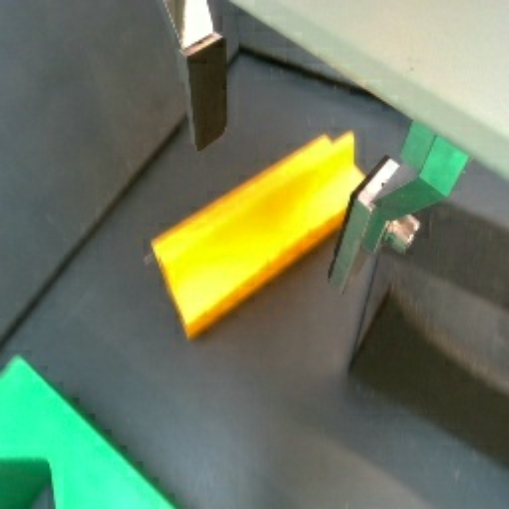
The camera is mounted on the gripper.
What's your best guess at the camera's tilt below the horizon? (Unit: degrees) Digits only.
54

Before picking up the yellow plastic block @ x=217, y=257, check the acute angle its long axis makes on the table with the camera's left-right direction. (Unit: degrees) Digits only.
33

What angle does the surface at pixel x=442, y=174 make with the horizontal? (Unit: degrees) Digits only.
82

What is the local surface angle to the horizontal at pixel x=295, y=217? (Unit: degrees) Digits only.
17

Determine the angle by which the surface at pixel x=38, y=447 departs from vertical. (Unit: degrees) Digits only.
89

